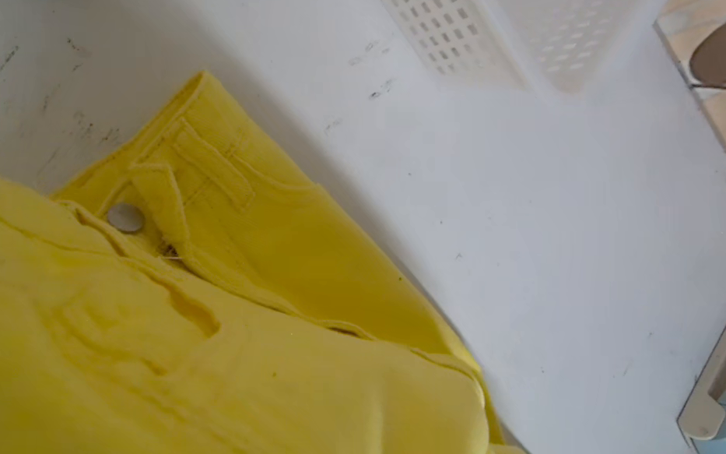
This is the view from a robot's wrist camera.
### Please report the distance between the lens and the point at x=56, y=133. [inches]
9.7

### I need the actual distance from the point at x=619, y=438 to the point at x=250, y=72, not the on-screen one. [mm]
452

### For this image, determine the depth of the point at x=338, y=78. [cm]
34.1

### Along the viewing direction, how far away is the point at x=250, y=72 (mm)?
306

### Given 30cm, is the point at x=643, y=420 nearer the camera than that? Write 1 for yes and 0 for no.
0

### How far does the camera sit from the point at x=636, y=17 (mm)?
334

